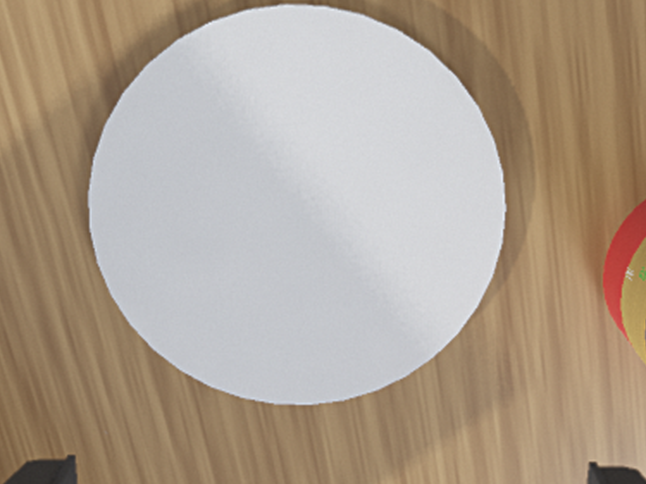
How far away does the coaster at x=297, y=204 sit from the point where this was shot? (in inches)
8.8 inches
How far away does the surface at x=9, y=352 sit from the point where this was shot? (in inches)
9.4 inches
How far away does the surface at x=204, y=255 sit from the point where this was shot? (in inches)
9.0 inches
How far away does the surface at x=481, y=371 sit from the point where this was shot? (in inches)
9.5 inches
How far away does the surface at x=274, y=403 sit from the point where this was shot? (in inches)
9.6 inches
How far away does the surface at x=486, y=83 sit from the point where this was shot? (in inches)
8.7 inches
